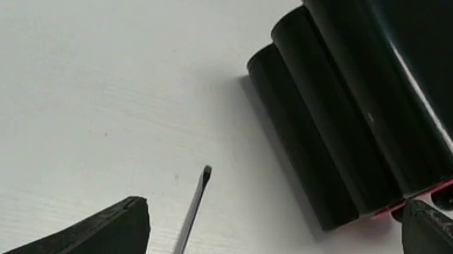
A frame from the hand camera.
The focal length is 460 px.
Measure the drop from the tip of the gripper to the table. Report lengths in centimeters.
26.3 cm.
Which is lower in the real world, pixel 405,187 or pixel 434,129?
Pixel 405,187.
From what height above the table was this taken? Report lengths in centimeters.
39.2 cm.
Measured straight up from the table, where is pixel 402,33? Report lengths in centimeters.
18.3 cm.
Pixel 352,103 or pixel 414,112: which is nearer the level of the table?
Pixel 352,103.
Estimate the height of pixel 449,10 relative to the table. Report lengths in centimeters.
18.5 cm.
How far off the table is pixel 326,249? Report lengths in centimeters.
0.0 cm.
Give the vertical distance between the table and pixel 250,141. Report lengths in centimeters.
0.0 cm.
